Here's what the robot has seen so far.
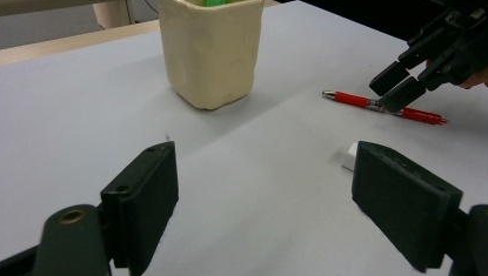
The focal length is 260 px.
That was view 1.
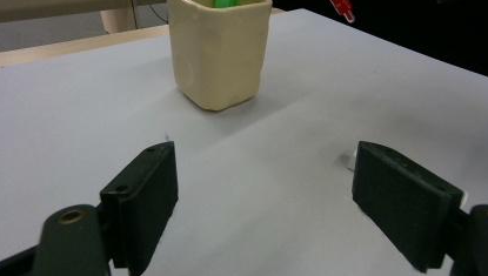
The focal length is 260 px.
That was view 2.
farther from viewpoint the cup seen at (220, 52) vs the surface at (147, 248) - The cup seen at (220, 52)
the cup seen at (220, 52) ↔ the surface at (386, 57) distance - 0.365 m
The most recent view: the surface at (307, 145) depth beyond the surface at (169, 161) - 0.177 m
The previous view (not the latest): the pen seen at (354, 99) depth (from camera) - 0.314 m
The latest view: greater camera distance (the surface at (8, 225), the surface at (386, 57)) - The surface at (386, 57)
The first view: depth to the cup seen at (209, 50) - 0.228 m
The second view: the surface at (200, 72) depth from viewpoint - 0.252 m
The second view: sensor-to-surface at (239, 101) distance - 0.296 m
